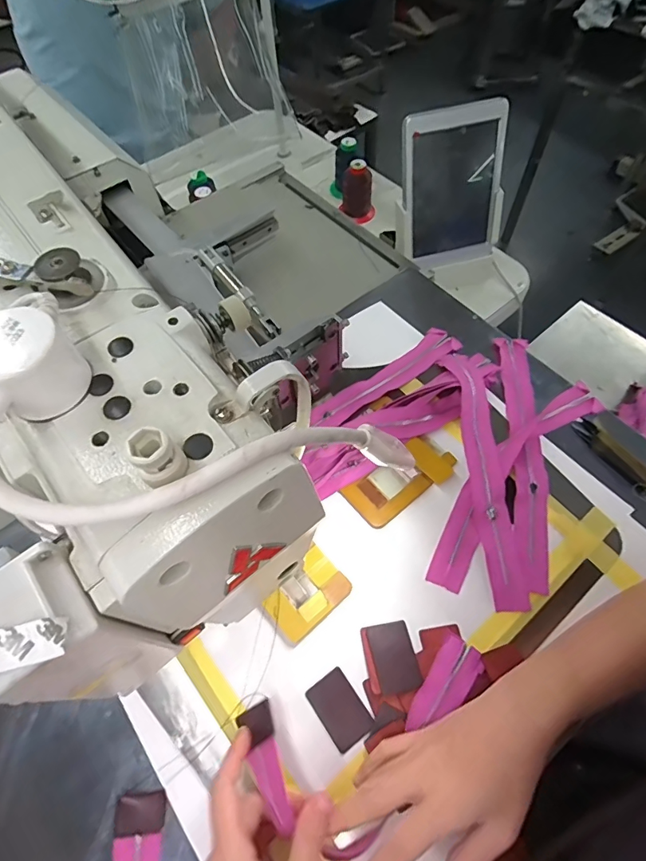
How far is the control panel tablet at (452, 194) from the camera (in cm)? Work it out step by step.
Edge pixels: (459, 104), (450, 264)
Physical span ~ 23.6 cm
Span in pixels = sqrt((459 - 450)**2 + (264 - 104)**2) = 160 px
Focal length ~ 460 px
Distance from the camera = focal length * physical span / span in pixels = 460 * 23.6 / 160 = 67.8 cm
